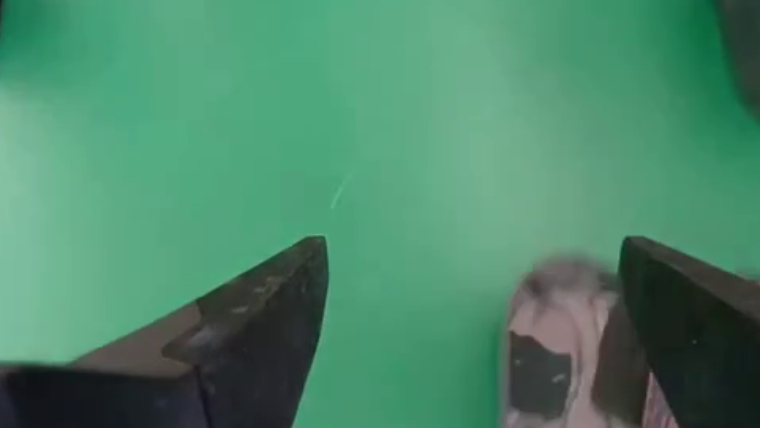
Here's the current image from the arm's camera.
Lining the jaws up with the grey tin at (549, 357) requires a translation of 45 mm right and 107 mm down.
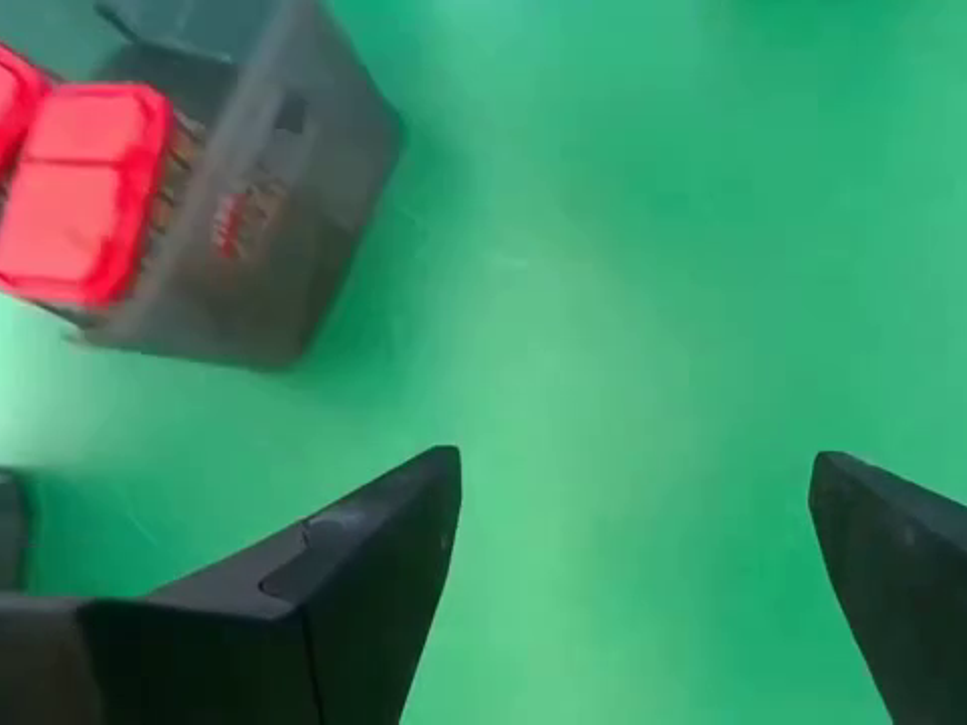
Lining the jaws up with the red-box tray at (248, 222) requires a translation of 112 mm left and 29 mm up.
